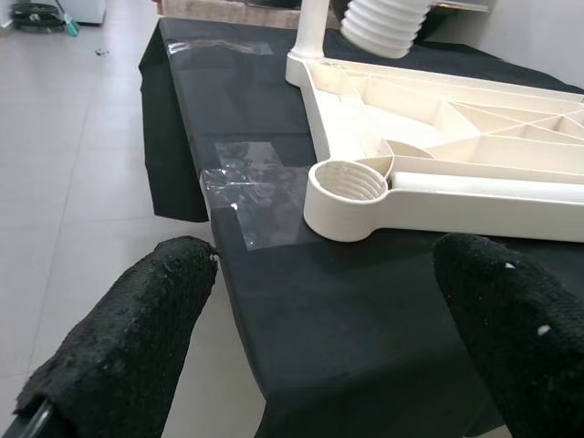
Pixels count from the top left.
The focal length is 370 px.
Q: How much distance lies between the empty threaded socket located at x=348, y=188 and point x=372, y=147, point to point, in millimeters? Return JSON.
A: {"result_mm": 77}
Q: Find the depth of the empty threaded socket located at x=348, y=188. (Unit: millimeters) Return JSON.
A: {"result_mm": 270}
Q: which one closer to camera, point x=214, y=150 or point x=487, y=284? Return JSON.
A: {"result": "point x=487, y=284"}
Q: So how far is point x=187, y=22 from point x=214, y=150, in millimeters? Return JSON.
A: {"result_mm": 545}
